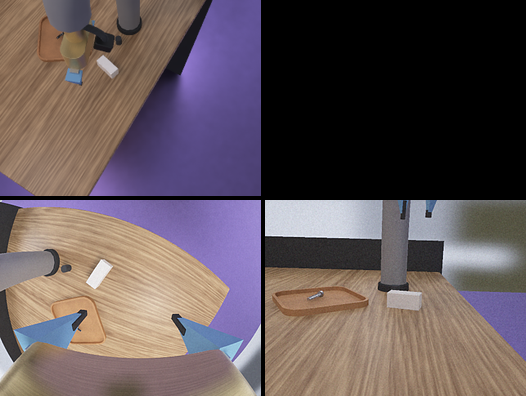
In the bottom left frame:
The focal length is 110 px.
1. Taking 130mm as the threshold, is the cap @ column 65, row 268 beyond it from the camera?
yes
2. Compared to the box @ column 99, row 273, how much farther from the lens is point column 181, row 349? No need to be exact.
130mm
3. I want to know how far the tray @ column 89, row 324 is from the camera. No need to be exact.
339mm
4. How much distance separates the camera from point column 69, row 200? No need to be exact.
835mm
